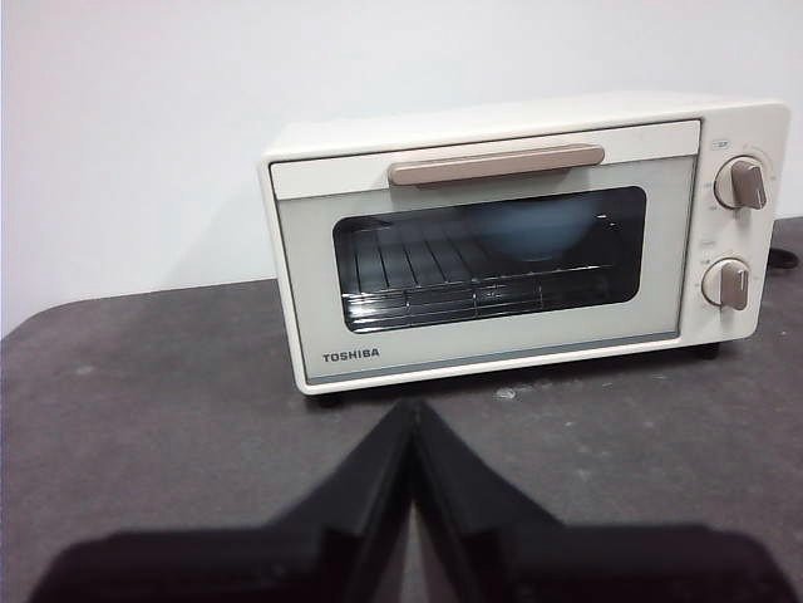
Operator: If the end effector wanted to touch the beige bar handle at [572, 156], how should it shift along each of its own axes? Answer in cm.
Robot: right: 10.0 cm, up: 3.1 cm and forward: 26.2 cm
